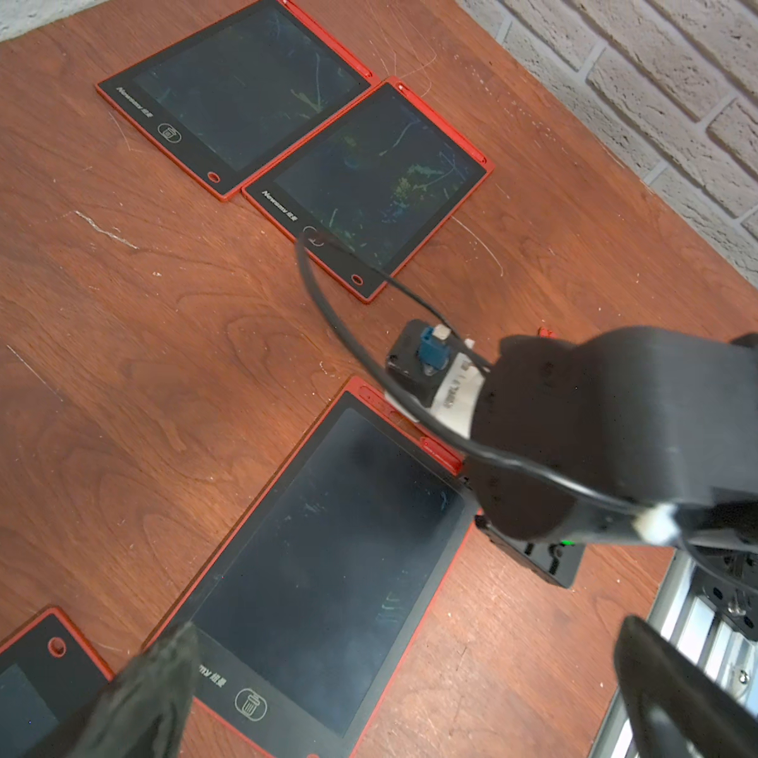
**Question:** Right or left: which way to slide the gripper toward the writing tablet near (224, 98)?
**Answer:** That's left.

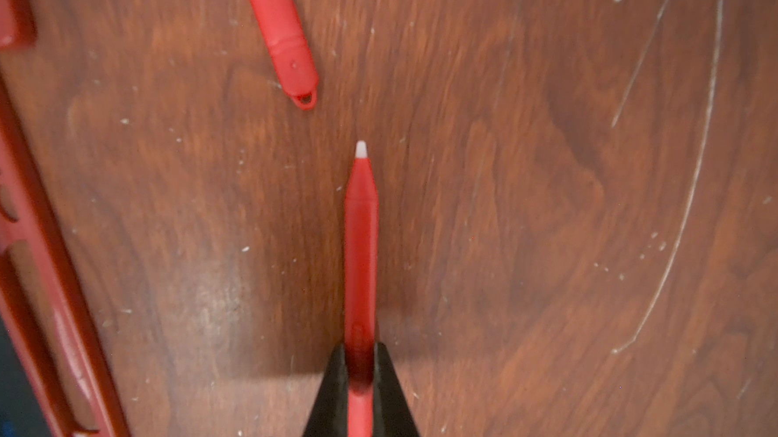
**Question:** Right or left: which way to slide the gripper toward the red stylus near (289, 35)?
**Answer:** That's left.

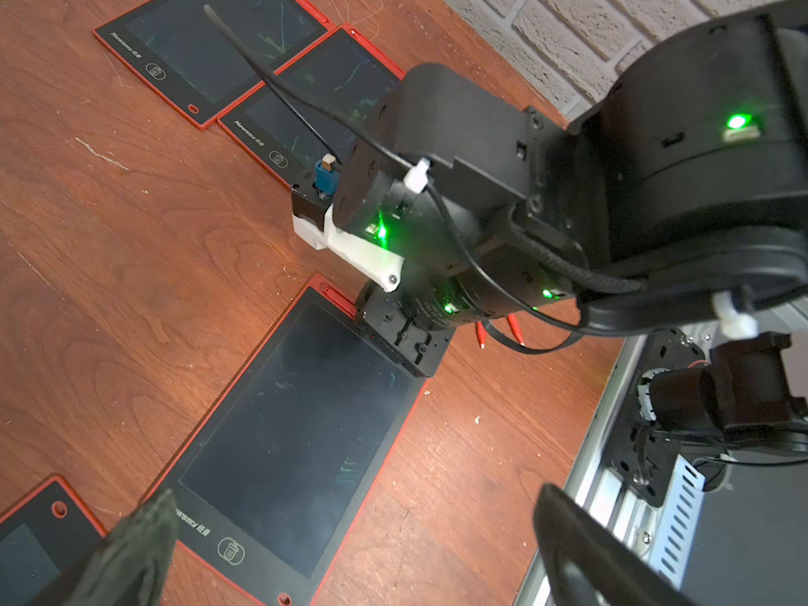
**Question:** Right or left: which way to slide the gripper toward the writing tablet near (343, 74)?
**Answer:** That's left.

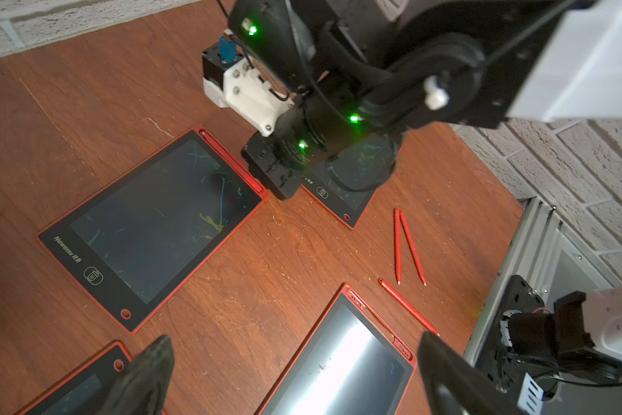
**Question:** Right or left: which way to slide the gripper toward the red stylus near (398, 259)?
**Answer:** That's right.

